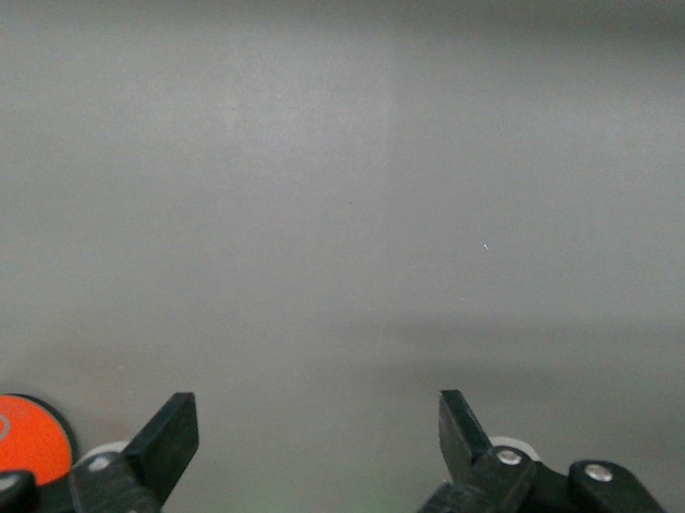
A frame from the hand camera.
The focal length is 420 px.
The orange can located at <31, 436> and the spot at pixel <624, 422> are 86 cm apart.
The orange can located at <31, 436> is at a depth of 60 cm.
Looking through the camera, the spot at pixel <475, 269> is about 57 cm away.
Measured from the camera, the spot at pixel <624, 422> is 59 cm away.
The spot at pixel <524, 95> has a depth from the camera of 53 cm.
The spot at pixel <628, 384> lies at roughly 58 cm from the camera.
